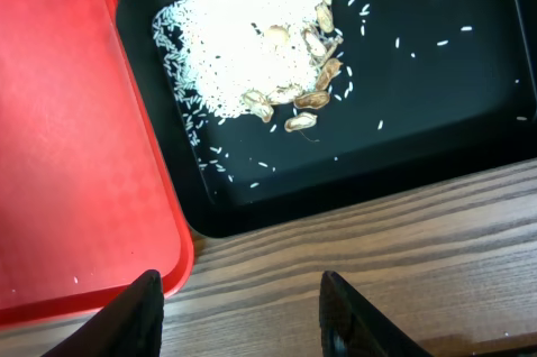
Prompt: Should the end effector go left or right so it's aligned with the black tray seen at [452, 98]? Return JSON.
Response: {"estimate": "right"}

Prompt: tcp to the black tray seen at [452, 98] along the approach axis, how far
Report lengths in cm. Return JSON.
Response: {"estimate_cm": 18.0}

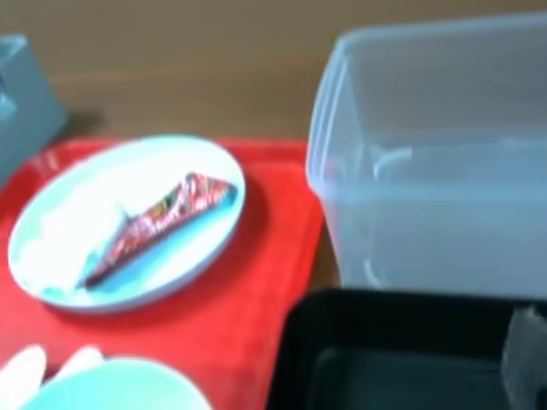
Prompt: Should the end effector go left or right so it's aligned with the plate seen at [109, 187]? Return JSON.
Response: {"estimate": "left"}

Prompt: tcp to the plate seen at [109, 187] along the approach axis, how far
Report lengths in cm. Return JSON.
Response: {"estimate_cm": 33.9}

